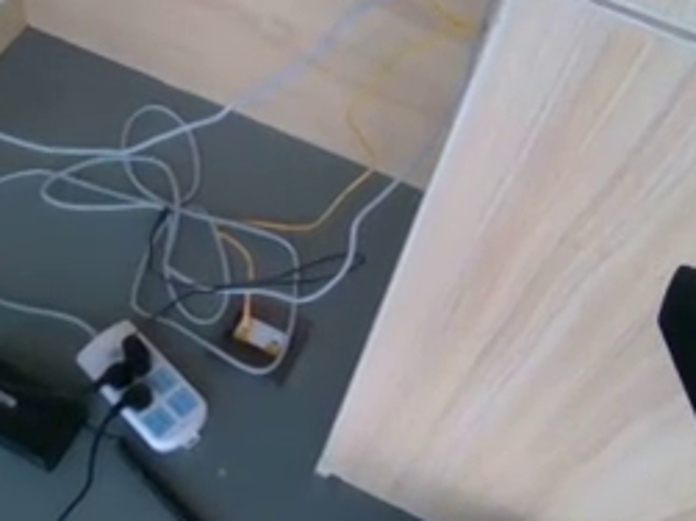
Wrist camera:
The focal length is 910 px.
depth gap point <181, 45> vs point <153, 450>: 186 millimeters.
depth gap point <325, 37> vs point <531, 494>: 254 millimeters.
the power strip near <142, 392> camera range: 1010 millimeters.
point <214, 286> depth: 1111 millimeters.
